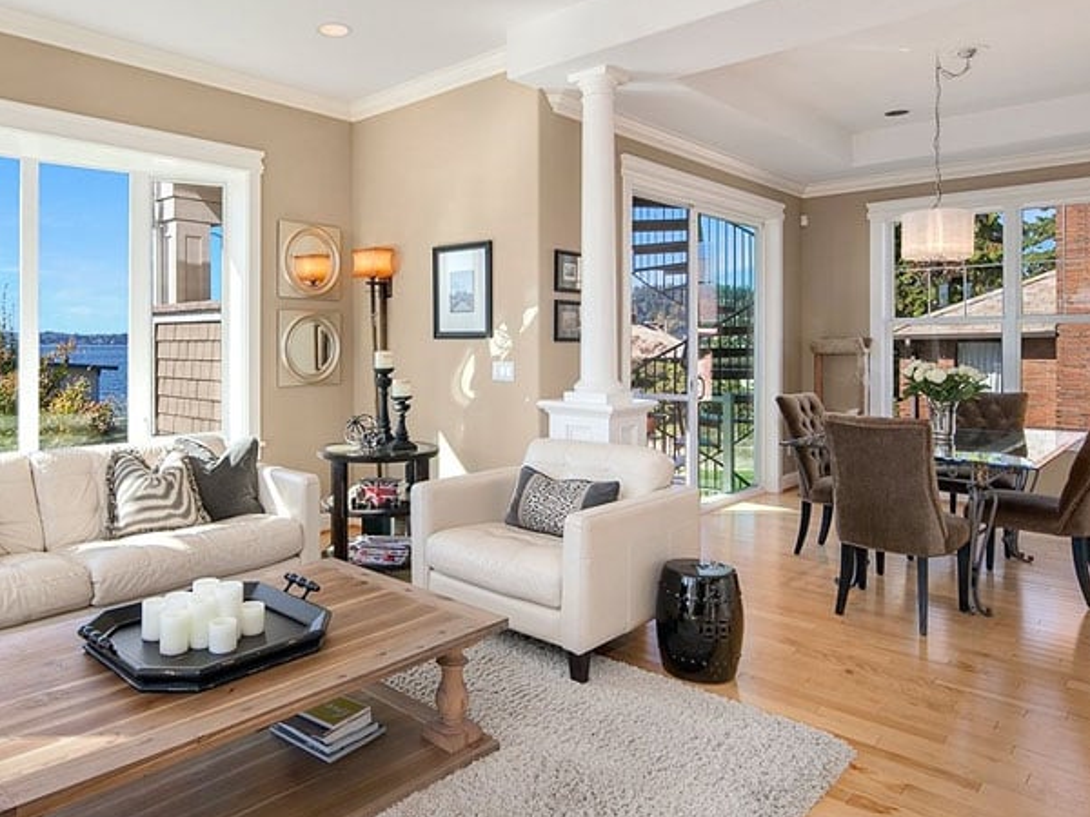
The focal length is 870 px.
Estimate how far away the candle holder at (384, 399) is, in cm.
463.3
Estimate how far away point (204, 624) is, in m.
2.22
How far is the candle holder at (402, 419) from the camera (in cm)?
459.4
